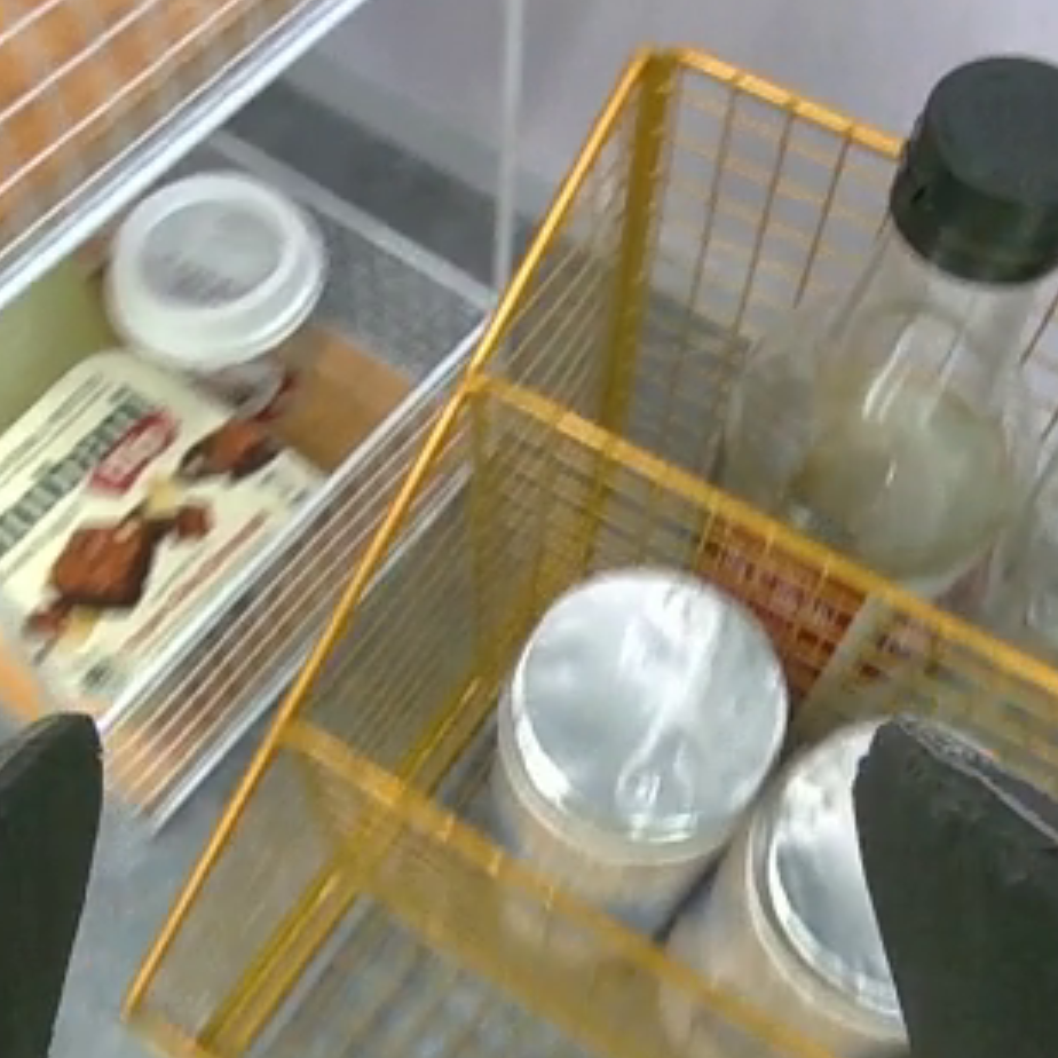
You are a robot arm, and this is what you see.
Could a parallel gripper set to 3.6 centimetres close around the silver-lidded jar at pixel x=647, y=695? No.
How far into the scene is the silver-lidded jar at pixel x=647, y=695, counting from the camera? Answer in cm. Approx. 27.1 centimetres.
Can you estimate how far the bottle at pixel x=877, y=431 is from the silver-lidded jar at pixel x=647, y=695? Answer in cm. Approx. 6.9 centimetres.
